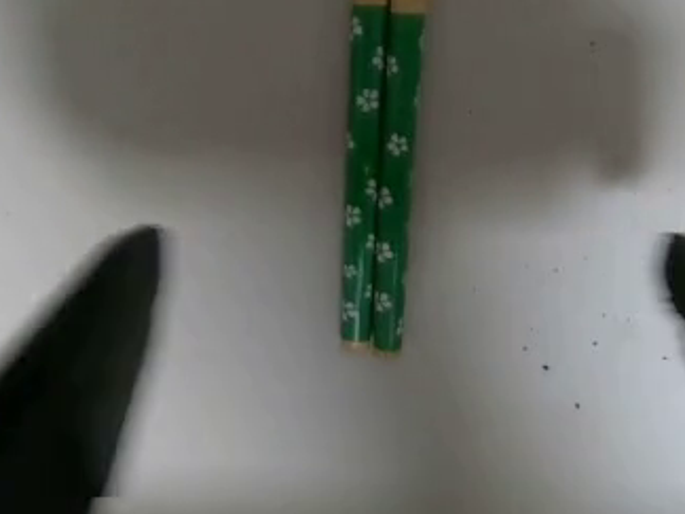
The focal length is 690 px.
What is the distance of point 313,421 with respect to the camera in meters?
0.180

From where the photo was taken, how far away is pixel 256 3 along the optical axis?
0.474ft

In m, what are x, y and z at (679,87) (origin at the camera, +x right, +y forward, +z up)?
(0.071, 0.144, 0.036)

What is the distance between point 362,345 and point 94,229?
6.8 centimetres

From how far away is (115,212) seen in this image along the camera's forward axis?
162 mm

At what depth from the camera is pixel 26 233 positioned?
0.165 meters

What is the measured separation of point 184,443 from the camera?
0.606ft

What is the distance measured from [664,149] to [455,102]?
0.153 feet

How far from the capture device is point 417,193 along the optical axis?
0.512 ft

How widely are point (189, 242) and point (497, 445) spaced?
0.306 feet

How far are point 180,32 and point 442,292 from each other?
0.082 metres

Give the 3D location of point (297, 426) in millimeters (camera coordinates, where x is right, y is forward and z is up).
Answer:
(-12, 181, -44)

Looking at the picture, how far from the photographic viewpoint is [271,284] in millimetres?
167

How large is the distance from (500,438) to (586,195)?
0.219 feet

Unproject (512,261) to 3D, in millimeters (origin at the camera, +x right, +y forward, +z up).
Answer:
(40, 160, -1)

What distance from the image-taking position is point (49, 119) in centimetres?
15.5

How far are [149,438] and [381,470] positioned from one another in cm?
6.2

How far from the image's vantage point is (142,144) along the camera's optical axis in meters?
0.156
